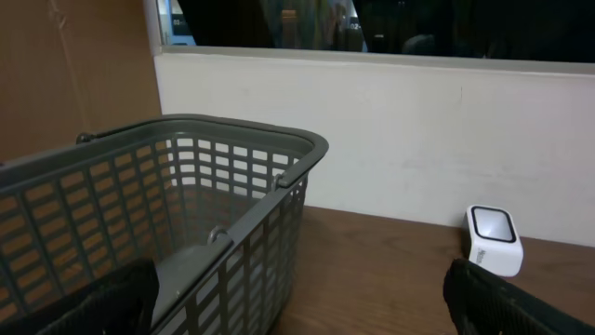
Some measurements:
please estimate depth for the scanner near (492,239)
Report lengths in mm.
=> ~560 millimetres
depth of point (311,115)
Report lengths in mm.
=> ~683 millimetres
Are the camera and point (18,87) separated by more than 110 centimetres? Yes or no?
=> no
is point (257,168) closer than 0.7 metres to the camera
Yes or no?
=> yes
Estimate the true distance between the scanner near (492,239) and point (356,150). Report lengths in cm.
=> ~31.7 centimetres
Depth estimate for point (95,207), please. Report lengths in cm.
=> ~38.9 centimetres
